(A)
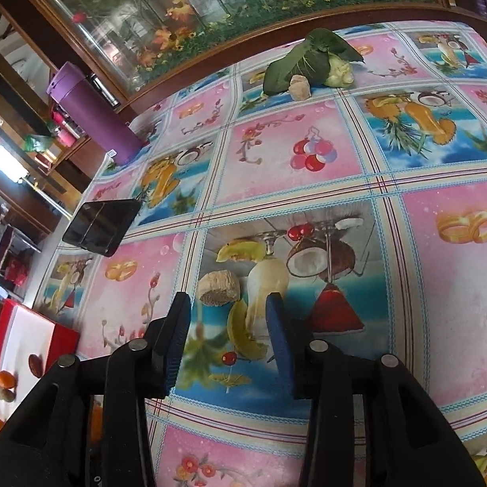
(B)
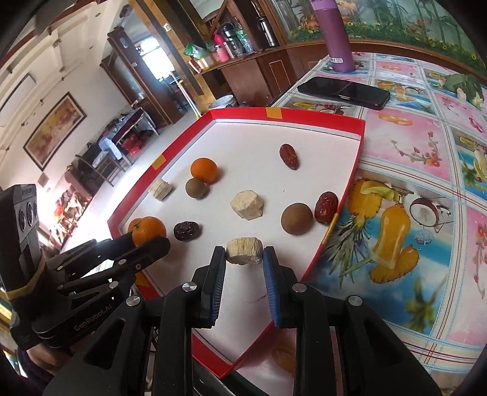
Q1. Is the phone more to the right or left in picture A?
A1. left

